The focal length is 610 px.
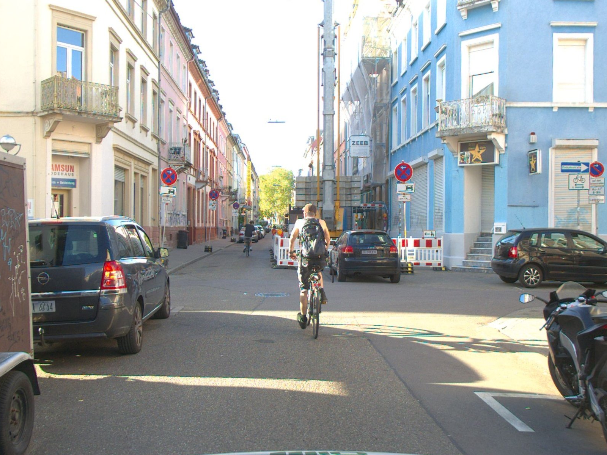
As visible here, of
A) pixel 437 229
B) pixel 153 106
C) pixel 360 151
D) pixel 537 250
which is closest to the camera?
pixel 537 250

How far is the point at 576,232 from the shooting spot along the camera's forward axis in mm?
16257

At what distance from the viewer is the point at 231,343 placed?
7.97 m

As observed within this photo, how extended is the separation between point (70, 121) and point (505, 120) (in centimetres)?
1391

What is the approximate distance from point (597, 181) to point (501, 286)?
4.64 metres

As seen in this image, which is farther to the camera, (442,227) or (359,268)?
(442,227)

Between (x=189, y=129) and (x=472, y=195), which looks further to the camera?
(x=189, y=129)

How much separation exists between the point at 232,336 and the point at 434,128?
17.1 metres

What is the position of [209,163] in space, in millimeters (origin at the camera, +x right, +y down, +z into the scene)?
(-8276, -5355, 53970)

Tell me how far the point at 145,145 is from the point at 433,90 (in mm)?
12574

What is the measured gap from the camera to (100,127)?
20.1 metres

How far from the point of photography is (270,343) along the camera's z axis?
26.0ft

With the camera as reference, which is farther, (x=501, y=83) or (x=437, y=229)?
(x=437, y=229)

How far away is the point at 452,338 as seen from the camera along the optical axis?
28.6 feet

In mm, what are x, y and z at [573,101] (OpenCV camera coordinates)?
(8687, -3853, 19929)

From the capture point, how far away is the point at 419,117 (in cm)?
2626

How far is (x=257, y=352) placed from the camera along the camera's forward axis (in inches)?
287

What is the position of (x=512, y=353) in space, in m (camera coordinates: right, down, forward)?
(2.62, 1.51, 7.76)

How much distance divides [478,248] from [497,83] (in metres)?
5.19

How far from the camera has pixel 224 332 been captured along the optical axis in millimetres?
8802

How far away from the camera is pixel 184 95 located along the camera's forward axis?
125ft

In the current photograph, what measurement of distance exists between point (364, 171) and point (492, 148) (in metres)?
15.7

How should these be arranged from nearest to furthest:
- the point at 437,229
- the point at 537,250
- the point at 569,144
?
the point at 537,250, the point at 569,144, the point at 437,229
